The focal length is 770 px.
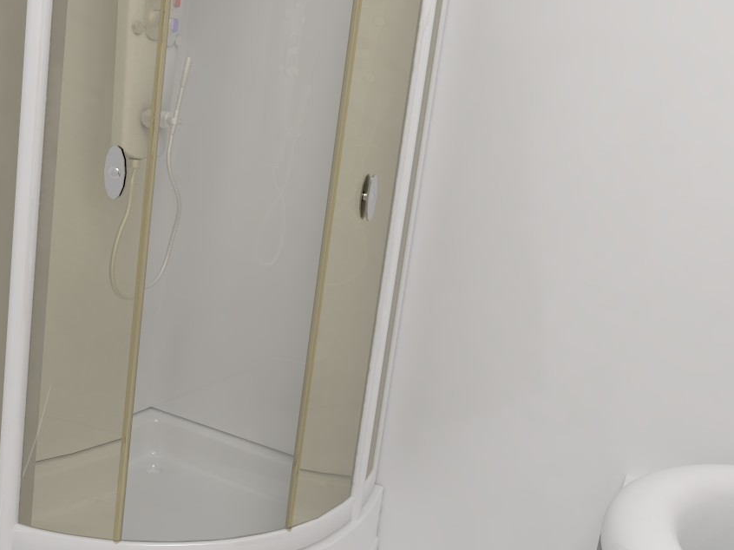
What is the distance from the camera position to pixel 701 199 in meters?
1.88

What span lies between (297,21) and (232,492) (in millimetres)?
1457

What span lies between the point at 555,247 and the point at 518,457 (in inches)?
23.2

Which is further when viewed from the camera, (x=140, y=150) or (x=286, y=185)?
(x=286, y=185)

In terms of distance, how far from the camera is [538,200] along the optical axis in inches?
80.4

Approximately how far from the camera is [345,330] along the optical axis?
1.85 meters

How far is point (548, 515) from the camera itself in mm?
2123

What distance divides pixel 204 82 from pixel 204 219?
43cm

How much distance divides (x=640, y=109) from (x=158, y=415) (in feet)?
5.83

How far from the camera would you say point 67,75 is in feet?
5.01

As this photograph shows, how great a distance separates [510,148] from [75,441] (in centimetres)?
129

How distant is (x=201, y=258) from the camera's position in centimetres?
249

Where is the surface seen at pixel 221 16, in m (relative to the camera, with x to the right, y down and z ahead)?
(-0.45, -0.80, 2.36)

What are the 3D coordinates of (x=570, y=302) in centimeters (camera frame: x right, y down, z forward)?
(53, 7, 203)

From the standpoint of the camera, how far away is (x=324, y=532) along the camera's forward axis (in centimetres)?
196

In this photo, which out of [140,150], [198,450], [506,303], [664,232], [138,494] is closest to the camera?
[140,150]

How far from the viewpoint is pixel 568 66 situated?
1.97 m

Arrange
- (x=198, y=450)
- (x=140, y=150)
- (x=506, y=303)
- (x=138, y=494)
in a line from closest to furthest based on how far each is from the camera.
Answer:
(x=140, y=150)
(x=506, y=303)
(x=138, y=494)
(x=198, y=450)

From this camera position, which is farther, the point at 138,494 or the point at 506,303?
the point at 138,494

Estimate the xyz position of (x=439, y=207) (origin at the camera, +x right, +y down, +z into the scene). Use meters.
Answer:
(0.20, -0.19, 2.16)

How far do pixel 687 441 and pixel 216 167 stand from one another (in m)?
1.56

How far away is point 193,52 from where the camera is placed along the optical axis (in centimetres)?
242
